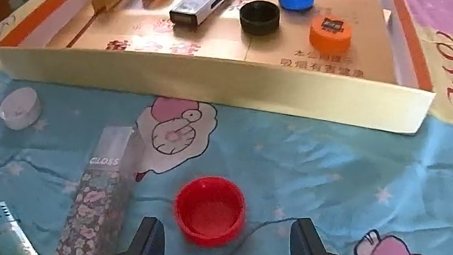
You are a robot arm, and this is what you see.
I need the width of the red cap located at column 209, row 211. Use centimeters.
The real-world width of the red cap located at column 209, row 211 is close to 3.1 cm.
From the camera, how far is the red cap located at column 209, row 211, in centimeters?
Measured from the camera, the red cap located at column 209, row 211 is 14.6 cm away.
